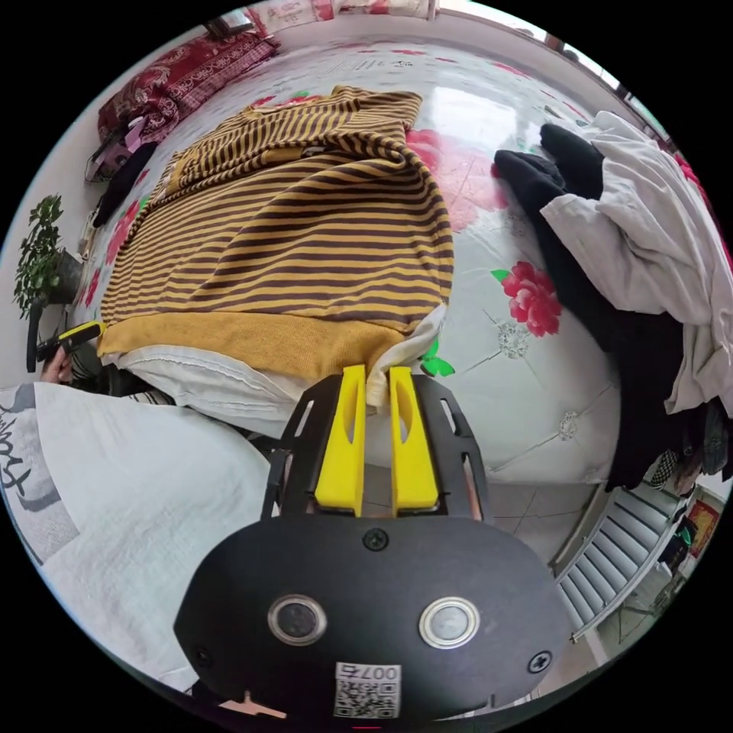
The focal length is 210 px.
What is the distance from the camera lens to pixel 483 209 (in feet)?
0.523

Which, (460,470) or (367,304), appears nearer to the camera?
(460,470)

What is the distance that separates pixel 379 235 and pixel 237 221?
16.8 centimetres

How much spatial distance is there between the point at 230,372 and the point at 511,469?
27.8 centimetres

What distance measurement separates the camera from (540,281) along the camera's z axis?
0.511 feet

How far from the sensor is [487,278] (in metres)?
0.161

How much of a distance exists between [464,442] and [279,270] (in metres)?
0.193

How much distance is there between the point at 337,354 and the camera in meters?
0.152

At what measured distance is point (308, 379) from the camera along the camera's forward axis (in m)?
0.170

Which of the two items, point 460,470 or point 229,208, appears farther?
point 229,208

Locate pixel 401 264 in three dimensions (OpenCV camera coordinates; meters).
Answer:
(0.027, -0.090, 0.161)

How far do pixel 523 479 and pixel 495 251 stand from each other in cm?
22.3

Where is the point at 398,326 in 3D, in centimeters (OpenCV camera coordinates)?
(2.1, -3.3, 14.9)

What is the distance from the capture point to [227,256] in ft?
0.548

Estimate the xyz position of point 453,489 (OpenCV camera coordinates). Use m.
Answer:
(0.027, 0.037, 0.059)

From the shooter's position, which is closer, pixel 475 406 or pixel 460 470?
pixel 460 470

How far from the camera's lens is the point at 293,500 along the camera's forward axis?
0.057 metres

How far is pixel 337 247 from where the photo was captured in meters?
0.168

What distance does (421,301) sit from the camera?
0.151 meters

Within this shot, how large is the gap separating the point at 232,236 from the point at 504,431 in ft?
1.102

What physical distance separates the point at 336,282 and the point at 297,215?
86mm
